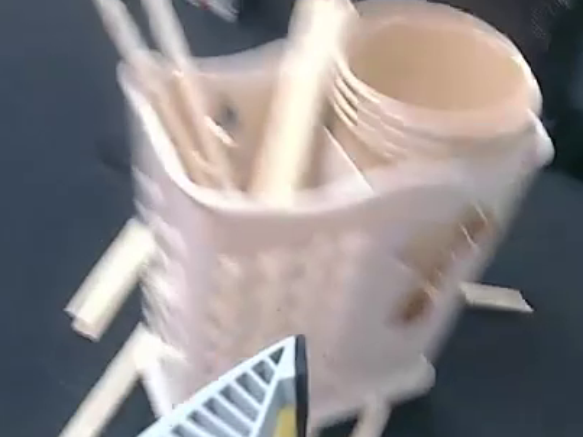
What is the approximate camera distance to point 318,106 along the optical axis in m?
0.252

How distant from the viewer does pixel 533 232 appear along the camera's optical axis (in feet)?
1.498

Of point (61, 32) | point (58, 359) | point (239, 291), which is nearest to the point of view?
point (239, 291)

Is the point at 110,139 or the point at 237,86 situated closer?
the point at 237,86

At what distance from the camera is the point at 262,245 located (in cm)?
21.7

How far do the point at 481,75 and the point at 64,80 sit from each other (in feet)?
1.003

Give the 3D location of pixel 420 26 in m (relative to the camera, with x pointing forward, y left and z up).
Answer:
(0.273, -0.054, 0.080)

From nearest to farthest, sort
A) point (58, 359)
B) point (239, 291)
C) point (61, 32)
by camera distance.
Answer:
point (239, 291)
point (58, 359)
point (61, 32)

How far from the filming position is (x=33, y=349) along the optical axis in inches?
12.86

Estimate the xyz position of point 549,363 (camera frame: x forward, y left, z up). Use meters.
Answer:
(0.379, -0.152, -0.086)

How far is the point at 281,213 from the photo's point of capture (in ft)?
0.676

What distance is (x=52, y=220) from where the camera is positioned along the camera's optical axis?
38.1 cm

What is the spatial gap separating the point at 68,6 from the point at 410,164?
0.387m

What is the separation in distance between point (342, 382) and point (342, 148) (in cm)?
12.3

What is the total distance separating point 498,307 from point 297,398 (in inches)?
12.12

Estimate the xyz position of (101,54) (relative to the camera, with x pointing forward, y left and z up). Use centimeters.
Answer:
(49.3, 13.6, 11.9)

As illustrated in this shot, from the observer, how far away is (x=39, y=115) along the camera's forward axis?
43.7cm

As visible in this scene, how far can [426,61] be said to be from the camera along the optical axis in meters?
0.278

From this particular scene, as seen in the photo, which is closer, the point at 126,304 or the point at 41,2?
the point at 126,304

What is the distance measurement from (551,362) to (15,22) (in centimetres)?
43.6

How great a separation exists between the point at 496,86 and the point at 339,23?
6.9 cm

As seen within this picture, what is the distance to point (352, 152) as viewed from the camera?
24.9 centimetres

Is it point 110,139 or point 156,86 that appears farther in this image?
point 110,139
